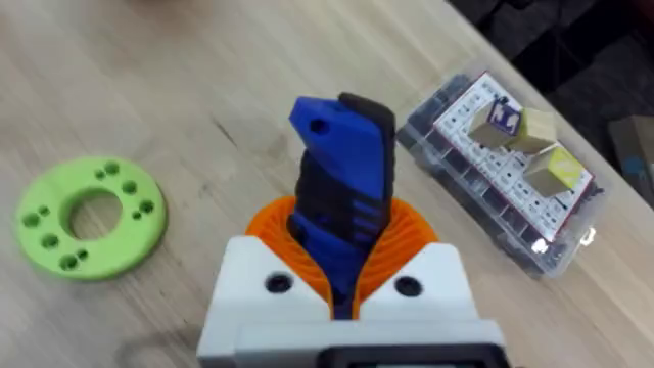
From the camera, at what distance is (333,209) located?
16.3 cm

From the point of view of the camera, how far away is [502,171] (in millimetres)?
376

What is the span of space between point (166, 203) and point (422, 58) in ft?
1.040

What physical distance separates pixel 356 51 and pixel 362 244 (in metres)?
0.299

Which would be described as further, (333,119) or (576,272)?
(576,272)

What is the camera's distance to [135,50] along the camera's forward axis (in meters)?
0.342

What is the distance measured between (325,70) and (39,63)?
0.831 ft

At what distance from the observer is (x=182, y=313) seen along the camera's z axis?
290 mm

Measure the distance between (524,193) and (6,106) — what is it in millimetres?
467

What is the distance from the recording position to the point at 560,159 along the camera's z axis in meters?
0.360

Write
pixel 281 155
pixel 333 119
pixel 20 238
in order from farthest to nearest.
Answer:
1. pixel 281 155
2. pixel 20 238
3. pixel 333 119

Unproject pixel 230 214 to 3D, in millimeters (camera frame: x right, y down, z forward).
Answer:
(-87, 31, 322)

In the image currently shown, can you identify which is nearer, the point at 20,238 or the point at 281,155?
the point at 20,238

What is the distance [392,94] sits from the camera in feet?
1.338

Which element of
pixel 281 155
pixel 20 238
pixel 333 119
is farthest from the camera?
pixel 281 155

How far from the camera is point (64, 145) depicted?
11.87 inches

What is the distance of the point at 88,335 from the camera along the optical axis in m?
0.268

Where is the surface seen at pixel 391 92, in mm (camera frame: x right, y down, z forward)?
(66, -94, 408)

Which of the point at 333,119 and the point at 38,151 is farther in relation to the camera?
the point at 38,151

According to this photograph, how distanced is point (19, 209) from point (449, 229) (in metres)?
0.357

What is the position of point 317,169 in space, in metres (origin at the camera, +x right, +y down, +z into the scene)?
(-0.006, -0.004, 0.162)

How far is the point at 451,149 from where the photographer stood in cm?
36.7

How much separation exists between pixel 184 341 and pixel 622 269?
0.470m
